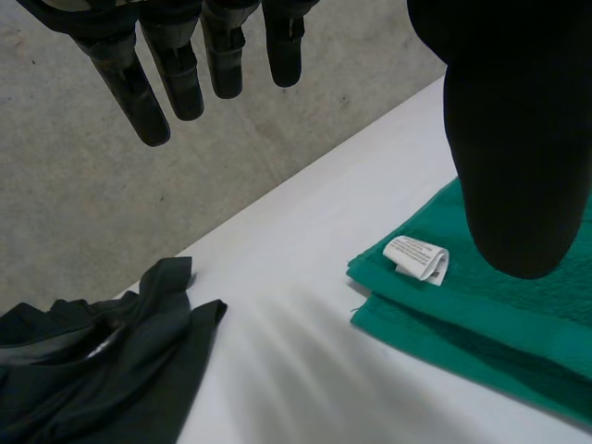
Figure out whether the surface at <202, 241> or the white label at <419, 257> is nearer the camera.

The white label at <419, 257>

